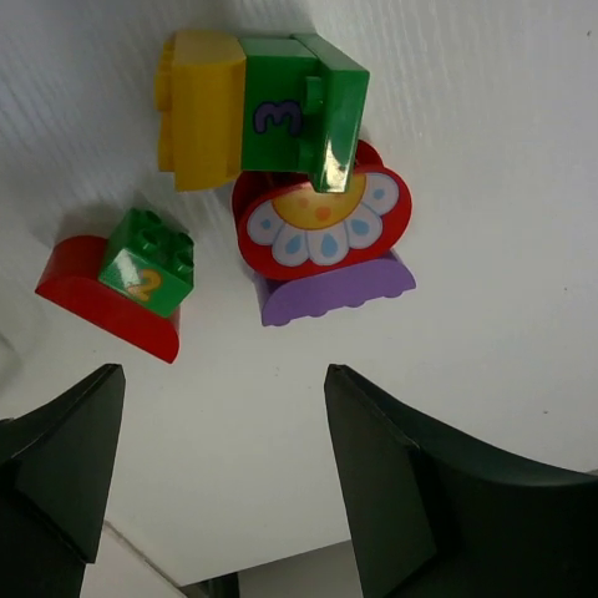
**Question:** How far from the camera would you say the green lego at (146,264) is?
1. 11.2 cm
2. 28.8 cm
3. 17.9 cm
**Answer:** 3.

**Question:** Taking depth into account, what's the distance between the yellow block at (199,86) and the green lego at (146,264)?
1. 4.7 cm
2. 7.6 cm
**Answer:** 2.

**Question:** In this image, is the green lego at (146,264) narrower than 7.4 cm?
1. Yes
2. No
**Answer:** 1.

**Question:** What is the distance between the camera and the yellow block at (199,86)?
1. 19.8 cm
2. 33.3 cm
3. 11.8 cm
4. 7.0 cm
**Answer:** 3.

